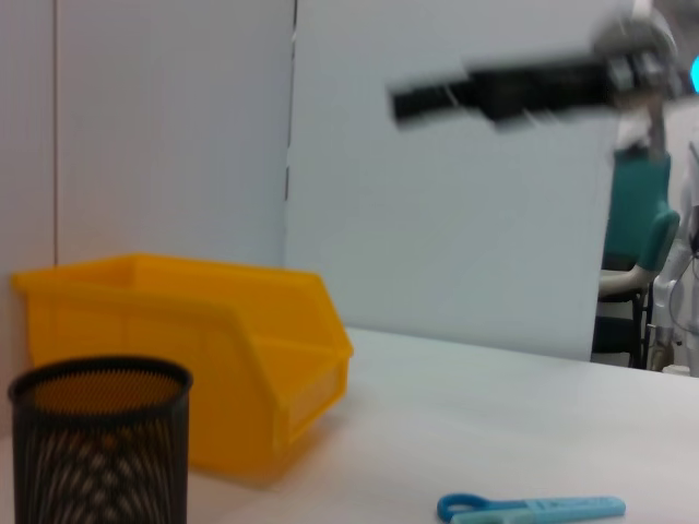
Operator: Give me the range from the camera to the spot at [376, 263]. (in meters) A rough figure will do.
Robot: 0.86 meters
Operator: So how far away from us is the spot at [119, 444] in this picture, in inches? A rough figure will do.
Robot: 11 inches
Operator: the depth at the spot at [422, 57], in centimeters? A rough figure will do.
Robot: 81 centimeters
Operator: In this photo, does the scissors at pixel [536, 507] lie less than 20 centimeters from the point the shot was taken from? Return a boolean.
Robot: False
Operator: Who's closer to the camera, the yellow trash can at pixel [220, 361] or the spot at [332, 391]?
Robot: The yellow trash can at pixel [220, 361]
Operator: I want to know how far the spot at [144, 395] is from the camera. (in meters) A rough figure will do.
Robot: 0.36 meters
